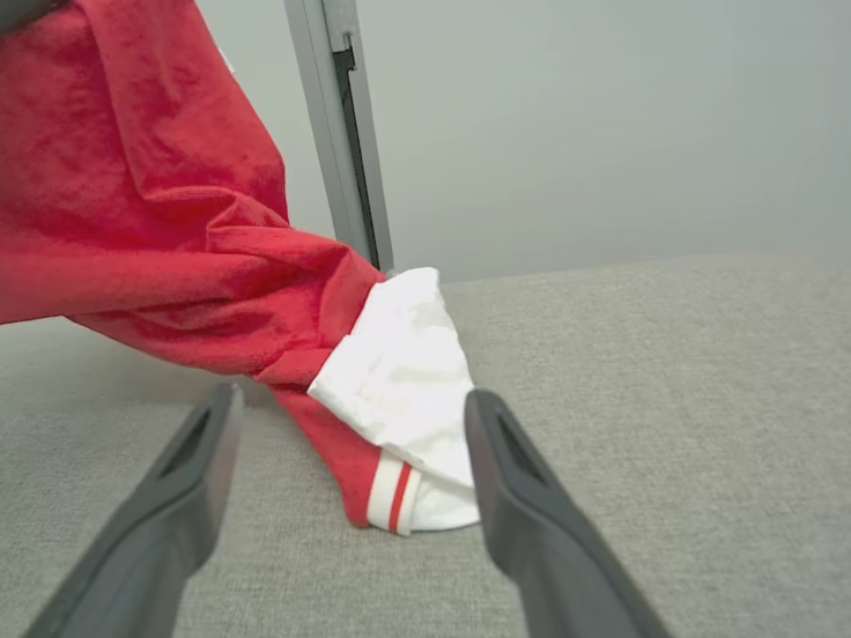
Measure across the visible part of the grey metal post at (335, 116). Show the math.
Real span: about 6.7 cm
Edges: (310, 121), (371, 110)
Span in the image = sqrt((371 - 310)^2 + (121 - 110)^2) = 62 px
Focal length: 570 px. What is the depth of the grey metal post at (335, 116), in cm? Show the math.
Distance from the camera = focal length * real span / span in the image = 570 * 6.7 / 62 = 61.6 cm
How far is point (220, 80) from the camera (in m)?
0.264
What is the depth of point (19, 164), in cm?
24.4
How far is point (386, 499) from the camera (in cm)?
21.1
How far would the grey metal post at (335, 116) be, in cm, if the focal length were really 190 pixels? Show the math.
Distance from the camera = focal length * real span / span in the image = 190 * 6.7 / 62 = 20.5 cm
